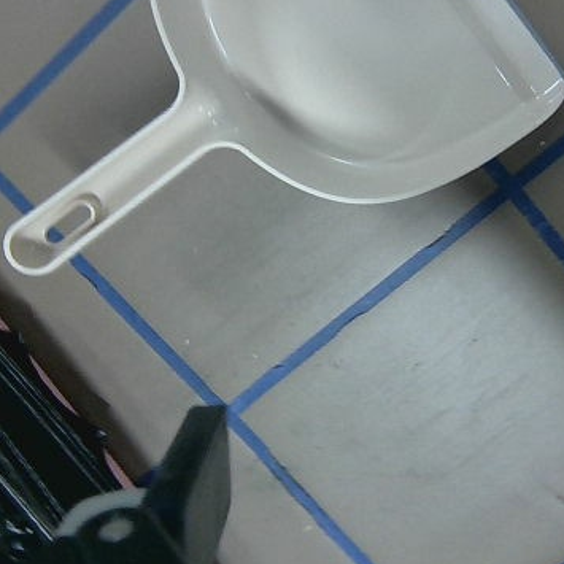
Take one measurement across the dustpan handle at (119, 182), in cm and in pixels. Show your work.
Real size ≈ 13.0 cm
Opposite edges: (15, 266), (215, 107)
Size in pixels = sqrt((215 - 15)^2 + (266 - 107)^2) = 256 px
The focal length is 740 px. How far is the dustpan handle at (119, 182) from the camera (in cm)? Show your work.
Depth = focal length * real size / size in pixels = 740 * 13.0 / 256 = 37.6 cm
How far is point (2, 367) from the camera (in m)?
0.453
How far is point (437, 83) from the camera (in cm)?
43.6
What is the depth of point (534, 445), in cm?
49.4
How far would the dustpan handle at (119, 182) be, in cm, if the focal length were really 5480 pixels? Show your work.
Depth = focal length * real size / size in pixels = 5480 * 13.0 / 256 = 278.3 cm
